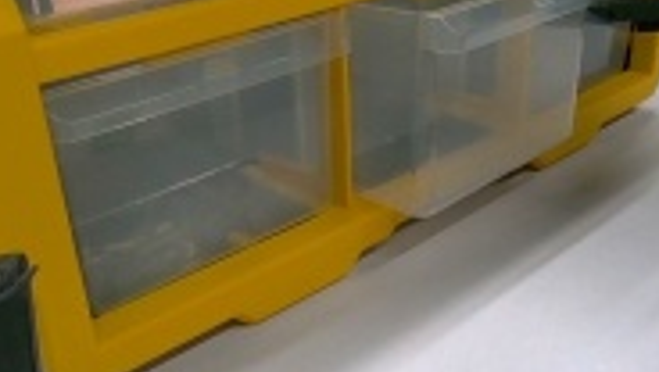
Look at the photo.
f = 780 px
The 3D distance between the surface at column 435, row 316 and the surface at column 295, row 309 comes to 54 millimetres.
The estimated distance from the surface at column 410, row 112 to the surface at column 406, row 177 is 27 millimetres.
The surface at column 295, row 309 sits 303 millimetres from the camera.
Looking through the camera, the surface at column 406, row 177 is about 297 millimetres away.
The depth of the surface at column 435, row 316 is 295 millimetres.
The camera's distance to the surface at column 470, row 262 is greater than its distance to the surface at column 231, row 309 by 49 millimetres.
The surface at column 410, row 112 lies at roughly 284 millimetres from the camera.
